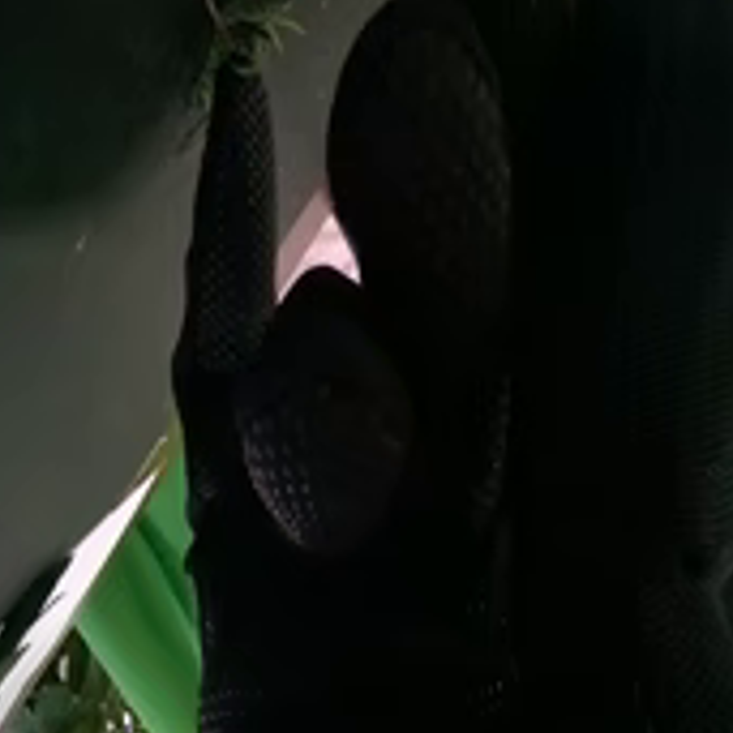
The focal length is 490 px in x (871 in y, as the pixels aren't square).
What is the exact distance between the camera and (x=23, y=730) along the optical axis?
251.5cm

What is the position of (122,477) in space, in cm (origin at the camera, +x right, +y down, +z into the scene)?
(-14.0, 3.6, 28.8)

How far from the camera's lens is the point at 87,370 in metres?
0.160

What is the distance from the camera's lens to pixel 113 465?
0.837ft

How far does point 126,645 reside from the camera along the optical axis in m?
1.404

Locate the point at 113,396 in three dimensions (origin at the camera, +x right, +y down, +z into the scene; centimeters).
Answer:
(-9.8, 0.7, 19.6)

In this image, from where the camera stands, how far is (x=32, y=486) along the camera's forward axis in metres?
0.171

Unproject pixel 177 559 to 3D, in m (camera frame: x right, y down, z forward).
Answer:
(-0.531, 0.308, 1.412)

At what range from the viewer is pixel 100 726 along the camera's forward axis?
273.6 cm

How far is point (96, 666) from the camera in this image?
264.2 centimetres

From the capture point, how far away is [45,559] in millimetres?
237

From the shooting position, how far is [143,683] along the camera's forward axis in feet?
4.622
